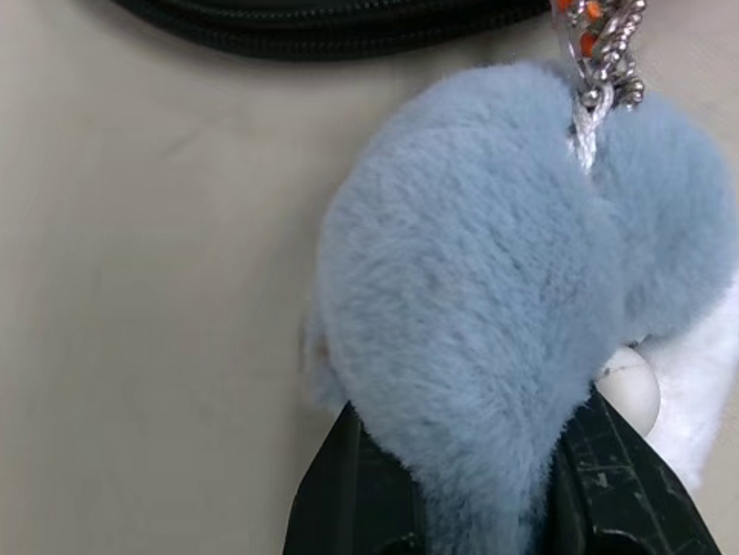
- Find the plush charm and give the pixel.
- <502, 299>
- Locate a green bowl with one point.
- This image doesn't seem to have a green bowl in it.
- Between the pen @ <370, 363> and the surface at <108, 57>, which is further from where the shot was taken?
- I can't answer that: there isn't a pen in the photo.
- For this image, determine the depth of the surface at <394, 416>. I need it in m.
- Its depth is about 0.065 m.
